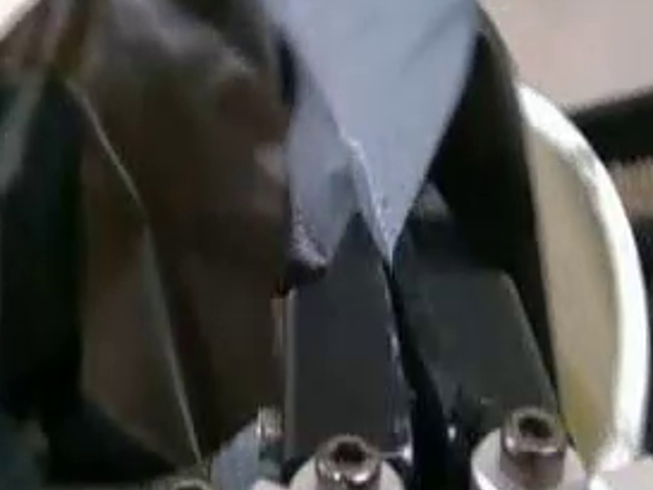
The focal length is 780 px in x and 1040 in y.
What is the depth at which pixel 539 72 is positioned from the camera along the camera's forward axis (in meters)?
0.612

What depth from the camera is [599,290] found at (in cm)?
29.6

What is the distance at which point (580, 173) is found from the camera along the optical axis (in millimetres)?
310

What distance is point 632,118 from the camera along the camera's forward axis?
61.4 centimetres

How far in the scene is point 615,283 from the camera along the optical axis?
10.99 inches

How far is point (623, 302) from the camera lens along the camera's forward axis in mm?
272

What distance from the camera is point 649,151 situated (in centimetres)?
62.6

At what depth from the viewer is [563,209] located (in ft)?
1.058
